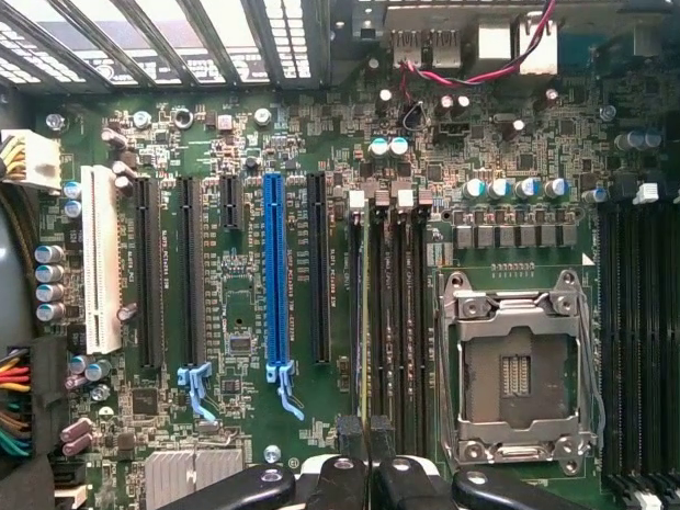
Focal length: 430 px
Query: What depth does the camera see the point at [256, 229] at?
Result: 21.2cm.
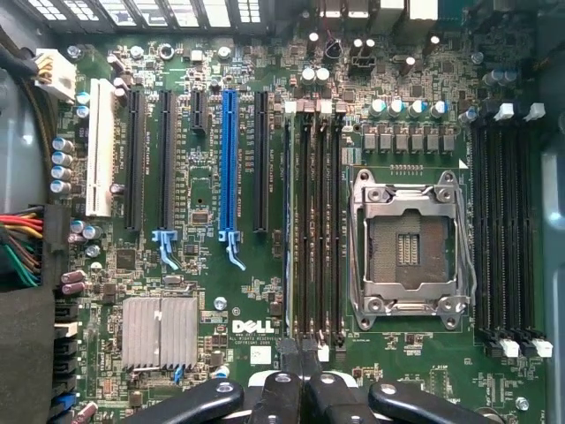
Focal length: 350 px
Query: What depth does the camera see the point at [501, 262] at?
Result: 22.4cm.
